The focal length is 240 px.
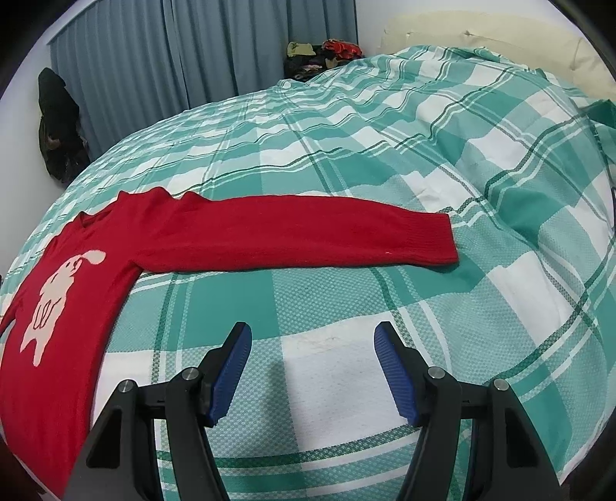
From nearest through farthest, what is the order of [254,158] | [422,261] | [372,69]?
[422,261], [254,158], [372,69]

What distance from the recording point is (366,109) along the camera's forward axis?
480 millimetres

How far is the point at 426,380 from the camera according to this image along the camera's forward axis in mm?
70

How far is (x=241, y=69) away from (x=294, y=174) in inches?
80.65

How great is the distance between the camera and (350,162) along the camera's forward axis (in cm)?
30.1

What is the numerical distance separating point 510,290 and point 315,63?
223.8cm

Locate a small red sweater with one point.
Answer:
(89, 269)

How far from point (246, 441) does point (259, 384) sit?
3.7cm

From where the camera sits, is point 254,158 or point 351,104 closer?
point 254,158

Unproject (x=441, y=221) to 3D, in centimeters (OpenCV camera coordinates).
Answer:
(12.8, -4.3, 20.5)

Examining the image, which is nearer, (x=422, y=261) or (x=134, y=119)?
(x=422, y=261)

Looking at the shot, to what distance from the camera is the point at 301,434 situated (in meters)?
0.104

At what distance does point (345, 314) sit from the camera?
6.08 inches

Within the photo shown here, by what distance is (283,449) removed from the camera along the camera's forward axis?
99 millimetres

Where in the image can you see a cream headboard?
(481, 34)

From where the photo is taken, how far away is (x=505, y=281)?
15.0 centimetres

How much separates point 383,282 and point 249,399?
0.122m

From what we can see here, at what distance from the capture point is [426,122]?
1.102ft

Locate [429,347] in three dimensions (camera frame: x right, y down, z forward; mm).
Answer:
(76, 53, 132)
